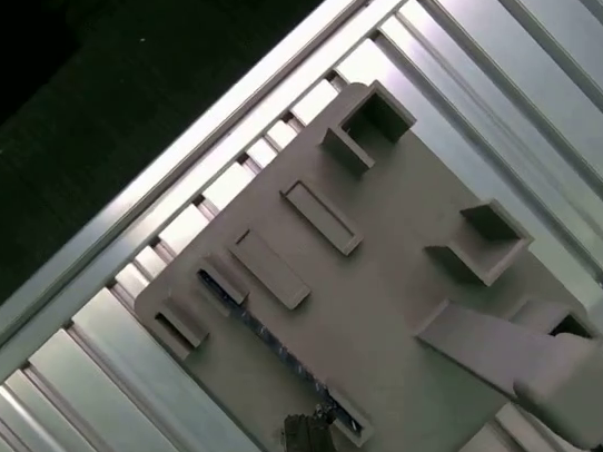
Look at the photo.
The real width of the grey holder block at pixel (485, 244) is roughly 0.05m.
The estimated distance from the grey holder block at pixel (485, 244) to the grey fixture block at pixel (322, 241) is 0.10m.
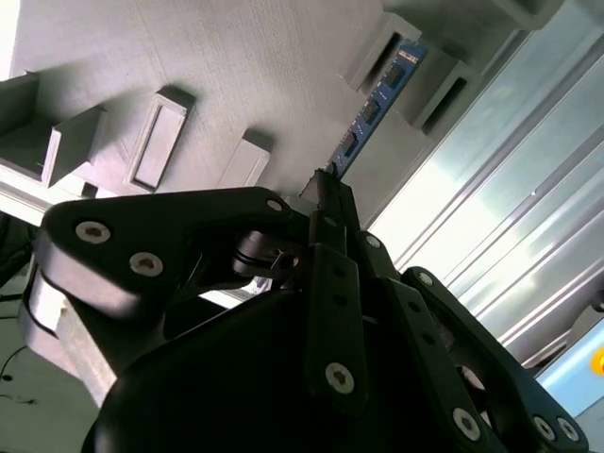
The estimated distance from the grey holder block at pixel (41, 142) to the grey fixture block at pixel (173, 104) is 0.08m.
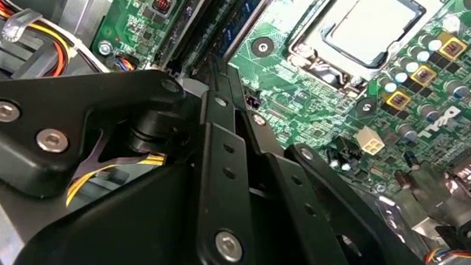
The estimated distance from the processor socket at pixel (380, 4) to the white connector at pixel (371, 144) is 0.08m.
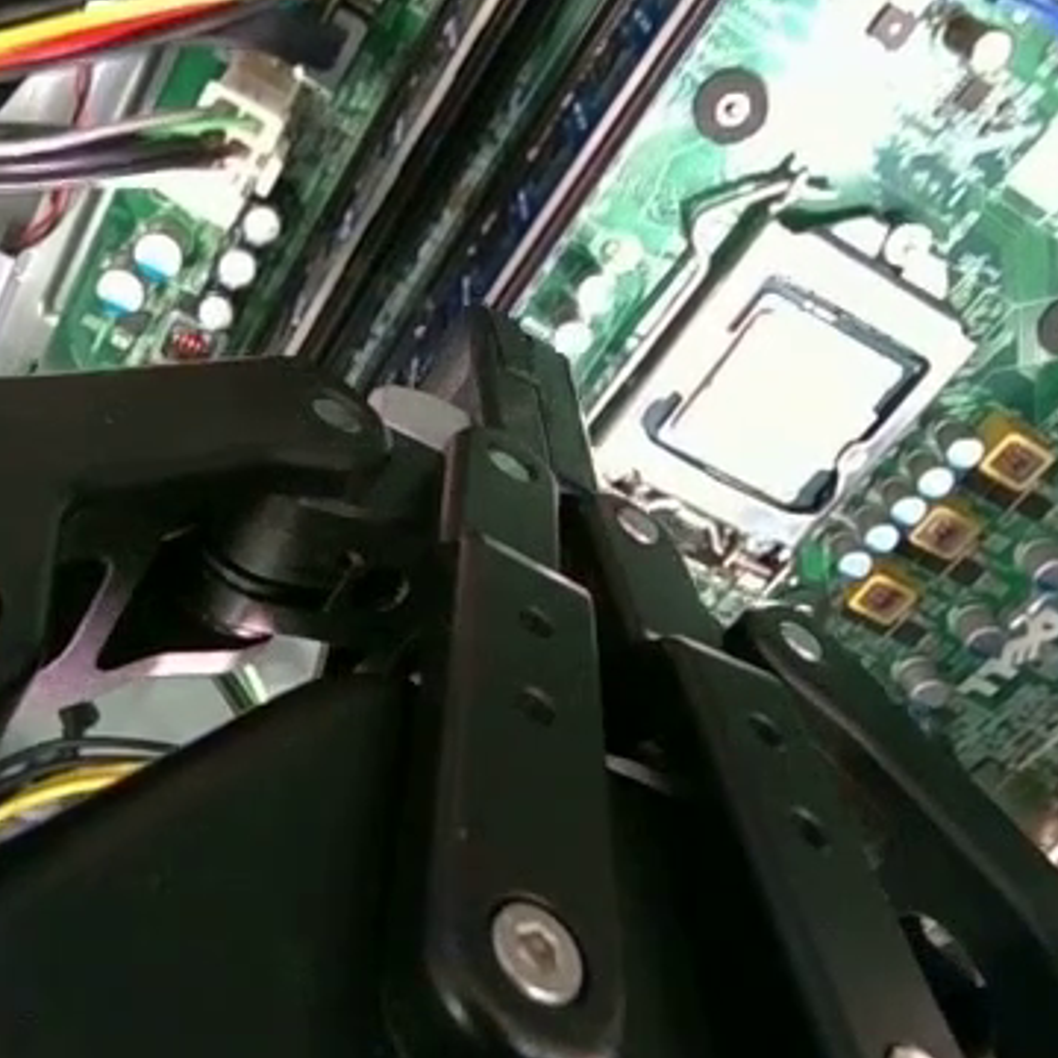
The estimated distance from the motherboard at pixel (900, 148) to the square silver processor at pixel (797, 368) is 0.04m.
